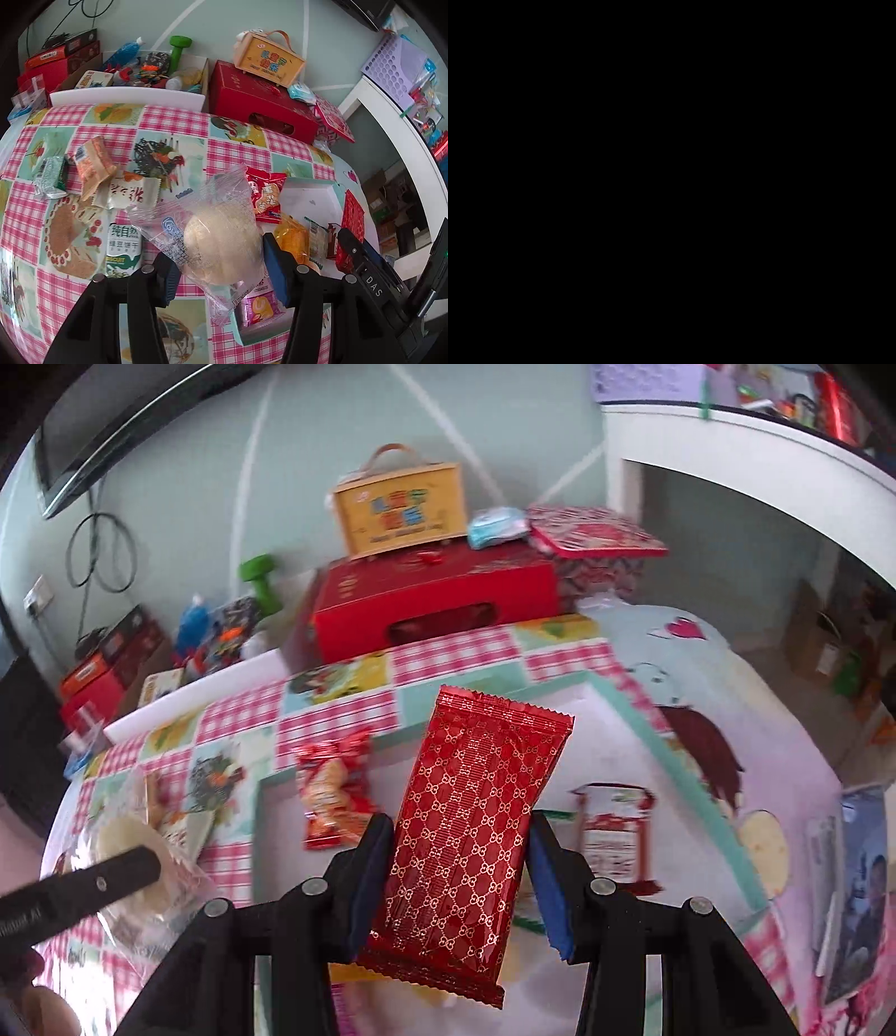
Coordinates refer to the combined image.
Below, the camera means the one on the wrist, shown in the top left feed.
Q: Could you estimate how far the tablecloth seen at x=238, y=148 is from the camera in cm? No need to be exact. Number only.
A: 30
Q: How far back from the lens is the tray seen at x=308, y=193 in cm? No need to be exact. Number only.
A: 32
Q: how far away is the surface at x=223, y=151 from the camera in this shot
(Unit: cm) No need to be exact. Number only.
A: 29
Q: I want to know how far the surface at x=339, y=208 is from the camera. (Unit: cm) No need to be exact. Number only.
A: 32
Q: I'd like to know which is nearer the camera: the surface at x=315, y=73 or the surface at x=193, y=216.
A: surface at x=193, y=216
Q: What's the camera's distance to the surface at x=287, y=265 in cm? No need to be exact. Number only.
A: 8
Q: Tell me how far into the scene the surface at x=348, y=185 sits, measured from the camera. (Unit: cm) No need to be exact. Number only.
A: 39
